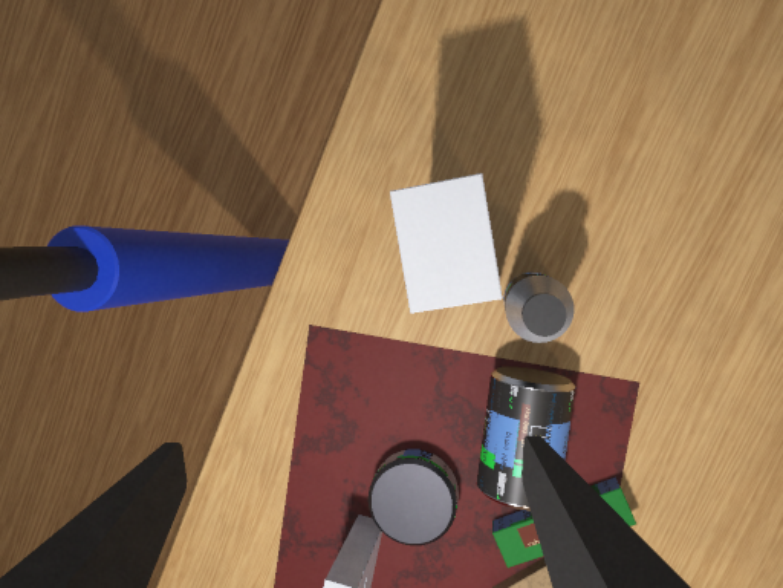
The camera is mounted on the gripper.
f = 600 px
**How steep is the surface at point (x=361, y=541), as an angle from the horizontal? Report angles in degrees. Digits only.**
90

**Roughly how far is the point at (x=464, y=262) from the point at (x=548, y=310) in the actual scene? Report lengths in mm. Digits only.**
92

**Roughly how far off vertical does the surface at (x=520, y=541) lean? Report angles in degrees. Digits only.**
90

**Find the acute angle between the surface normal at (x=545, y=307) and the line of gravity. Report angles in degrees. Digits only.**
0

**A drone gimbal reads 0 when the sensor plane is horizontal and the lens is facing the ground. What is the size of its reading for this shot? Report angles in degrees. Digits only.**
10

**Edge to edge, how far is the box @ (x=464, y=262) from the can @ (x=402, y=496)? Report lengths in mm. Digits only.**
157

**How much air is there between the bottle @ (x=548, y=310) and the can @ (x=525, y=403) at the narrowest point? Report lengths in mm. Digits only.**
39

